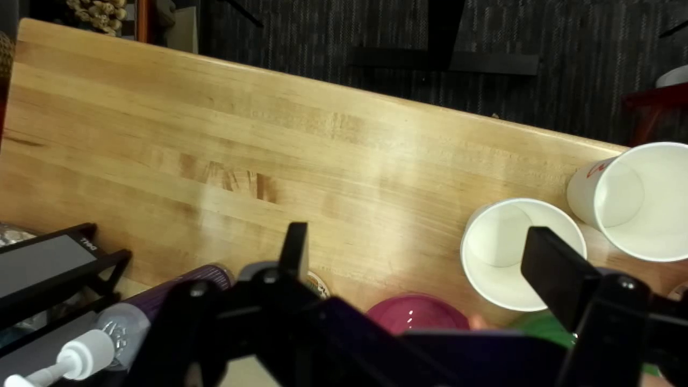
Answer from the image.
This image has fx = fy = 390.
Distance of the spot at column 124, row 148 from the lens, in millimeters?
The z-distance from the camera to the spot at column 124, row 148 is 467 mm.
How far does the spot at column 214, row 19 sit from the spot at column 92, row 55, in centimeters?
Between the spot at column 92, row 55 and the spot at column 214, row 19, the distance is 93.0 cm.
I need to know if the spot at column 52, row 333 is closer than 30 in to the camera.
yes
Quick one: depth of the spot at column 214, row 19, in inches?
The depth of the spot at column 214, row 19 is 51.0 in.
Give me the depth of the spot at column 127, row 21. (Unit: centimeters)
The spot at column 127, row 21 lies at roughly 104.3 cm from the camera.
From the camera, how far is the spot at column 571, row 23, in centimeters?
The distance between the lens and the spot at column 571, row 23 is 106.6 cm.
